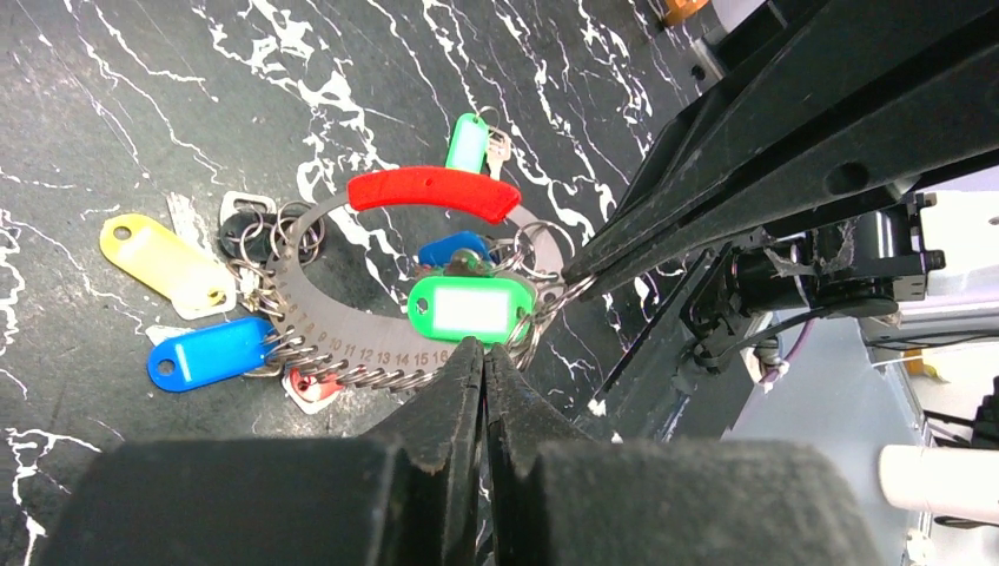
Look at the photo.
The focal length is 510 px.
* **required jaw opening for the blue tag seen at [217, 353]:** 2.2 centimeters.
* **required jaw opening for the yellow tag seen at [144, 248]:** 2.1 centimeters.
